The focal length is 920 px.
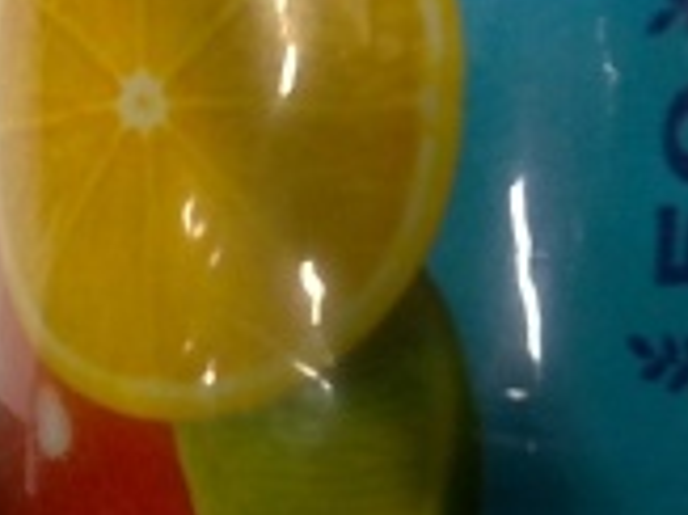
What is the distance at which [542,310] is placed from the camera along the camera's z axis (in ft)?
0.145

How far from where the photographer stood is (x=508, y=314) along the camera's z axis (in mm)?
44

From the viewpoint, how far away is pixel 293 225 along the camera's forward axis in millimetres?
43

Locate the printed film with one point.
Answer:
[352, 339]

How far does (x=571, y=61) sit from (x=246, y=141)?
15 millimetres

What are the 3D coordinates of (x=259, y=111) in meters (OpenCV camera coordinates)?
(-0.004, -0.007, 0.043)

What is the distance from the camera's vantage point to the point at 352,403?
1.72 inches

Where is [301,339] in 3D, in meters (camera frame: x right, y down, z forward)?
(-0.002, 0.004, 0.043)

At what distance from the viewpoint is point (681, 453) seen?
1.89 inches

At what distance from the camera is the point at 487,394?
0.145ft

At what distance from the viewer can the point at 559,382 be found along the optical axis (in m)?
0.045

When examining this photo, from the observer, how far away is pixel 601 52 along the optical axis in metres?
0.044

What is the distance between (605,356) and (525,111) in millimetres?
12
